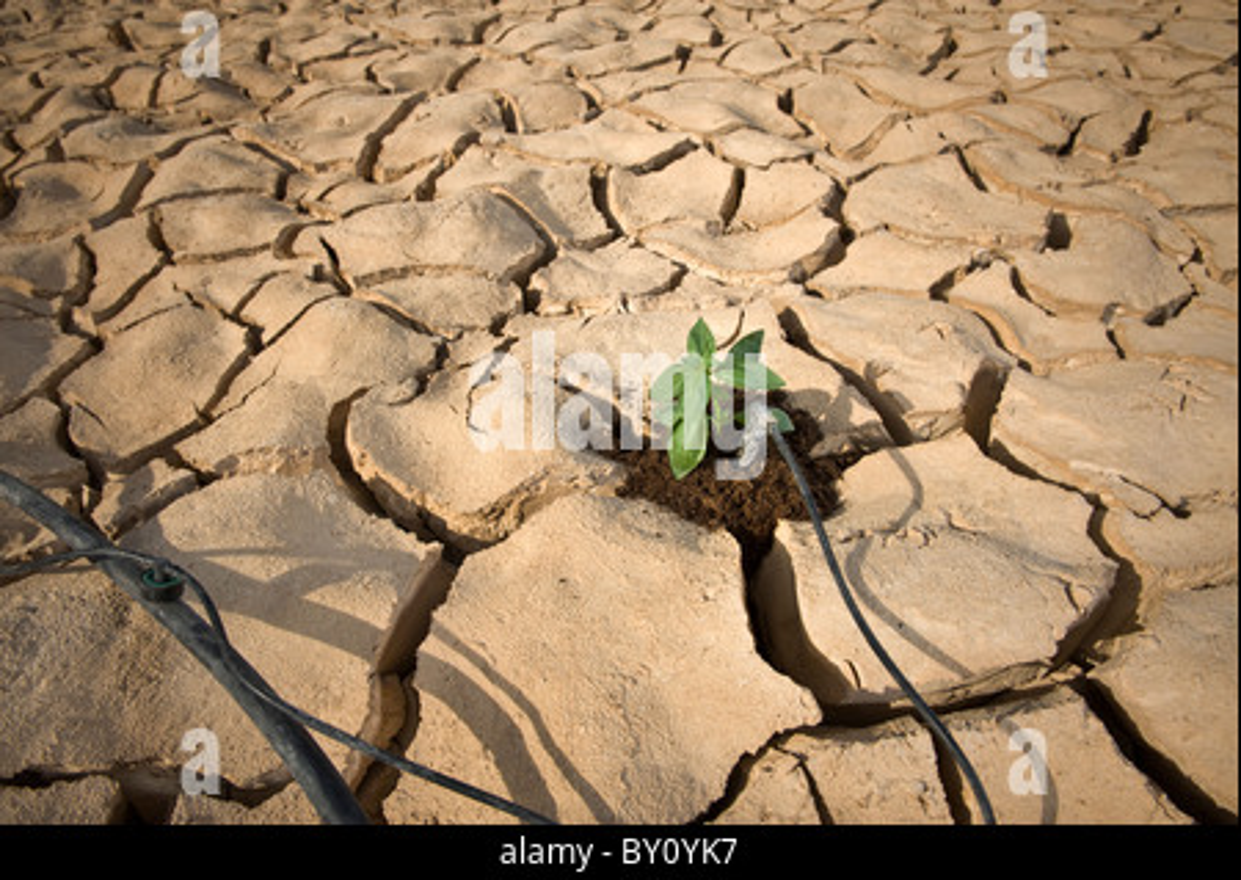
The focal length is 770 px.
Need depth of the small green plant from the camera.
Roughly 56.4 cm.

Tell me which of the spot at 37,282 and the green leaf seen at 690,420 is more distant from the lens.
The spot at 37,282.

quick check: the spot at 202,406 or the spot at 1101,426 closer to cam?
The spot at 1101,426.

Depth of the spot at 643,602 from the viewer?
Roughly 50.1 cm.

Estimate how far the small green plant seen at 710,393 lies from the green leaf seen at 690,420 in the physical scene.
Roughly 3.5 cm.

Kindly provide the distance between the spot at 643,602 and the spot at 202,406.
Roughly 43.2 cm.

